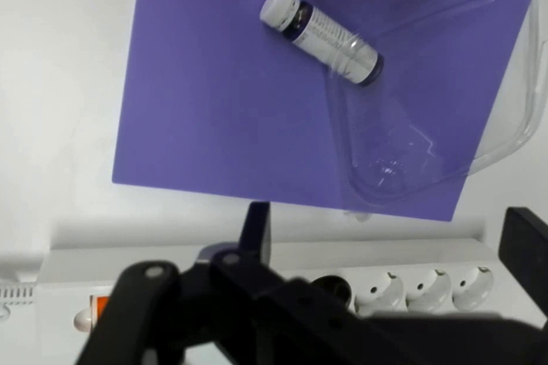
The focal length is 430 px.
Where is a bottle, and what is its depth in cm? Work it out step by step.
Location: (306, 26)
Edge pixels: (310, 54), (334, 20)
Size in the image = sqrt((334 - 310)^2 + (54 - 20)^2) = 42 px
Actual size ≈ 2.4 cm
Distance from the camera = focal length * actual size / size in the image = 430 * 2.4 / 42 = 24.6 cm
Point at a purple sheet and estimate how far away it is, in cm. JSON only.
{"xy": [225, 134], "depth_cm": 27.1}
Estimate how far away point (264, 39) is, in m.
0.260
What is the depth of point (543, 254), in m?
0.133
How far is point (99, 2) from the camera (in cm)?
22.5
